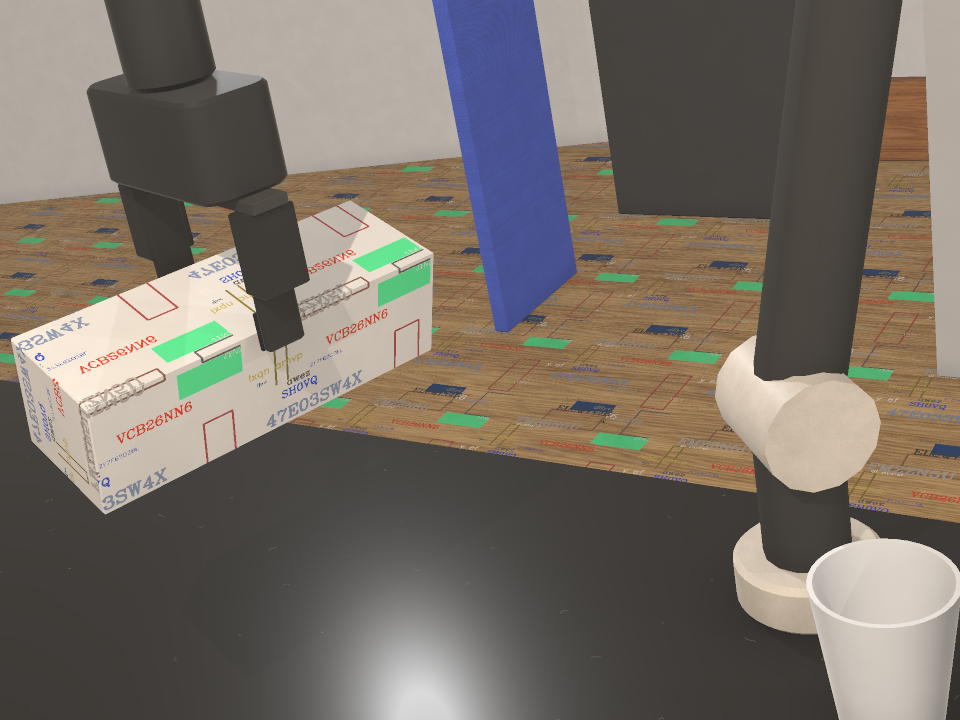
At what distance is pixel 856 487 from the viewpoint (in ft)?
7.560

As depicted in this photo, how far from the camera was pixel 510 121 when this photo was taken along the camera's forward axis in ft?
9.993

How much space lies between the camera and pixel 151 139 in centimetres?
65.0

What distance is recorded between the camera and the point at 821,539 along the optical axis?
827mm

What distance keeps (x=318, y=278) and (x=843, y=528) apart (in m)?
0.359

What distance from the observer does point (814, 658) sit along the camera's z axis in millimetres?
818

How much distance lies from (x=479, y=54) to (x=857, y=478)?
4.019 feet

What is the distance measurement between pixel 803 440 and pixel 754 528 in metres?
0.126

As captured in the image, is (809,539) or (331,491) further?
(331,491)

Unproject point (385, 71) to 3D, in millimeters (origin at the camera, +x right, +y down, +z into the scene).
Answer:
(-302, -923, 4356)

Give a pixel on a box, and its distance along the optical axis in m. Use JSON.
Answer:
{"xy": [206, 364], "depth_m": 0.665}

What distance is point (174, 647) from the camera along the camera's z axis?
3.109ft

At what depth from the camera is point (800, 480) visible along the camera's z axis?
792 mm

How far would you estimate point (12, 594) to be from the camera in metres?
1.050

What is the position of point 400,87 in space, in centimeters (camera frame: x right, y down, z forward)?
(-25.5, -87.5, 437.0)

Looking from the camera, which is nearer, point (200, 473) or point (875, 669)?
point (875, 669)

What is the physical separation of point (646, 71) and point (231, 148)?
9.634 feet

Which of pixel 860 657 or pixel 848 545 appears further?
pixel 848 545
